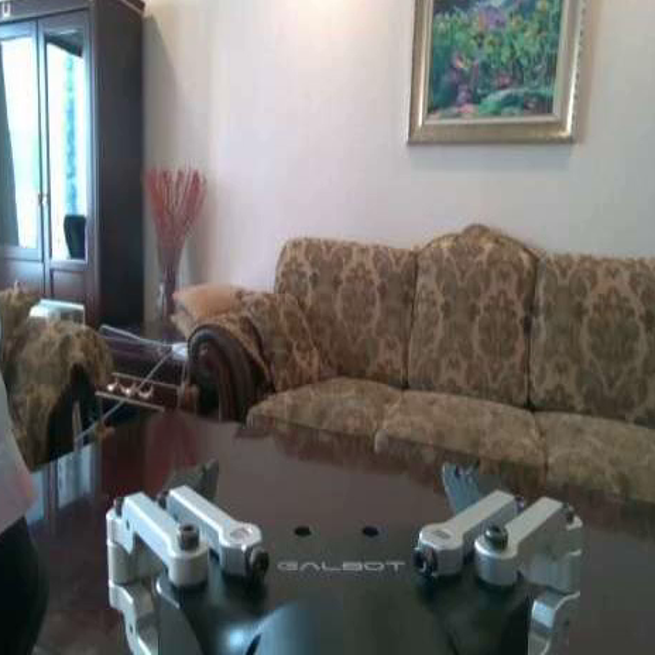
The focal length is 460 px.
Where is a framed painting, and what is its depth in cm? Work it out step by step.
Pixel: (497, 40)
Edges: (414, 59), (579, 59)
Span in the image = 579 − 414 = 165 px
Actual span ≈ 78.1 cm
Depth = focal length × actual span / span in the image = 460 × 78.1 / 165 = 217.7 cm
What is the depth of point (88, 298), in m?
2.906
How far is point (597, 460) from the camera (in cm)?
147.7
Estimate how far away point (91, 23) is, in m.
2.724
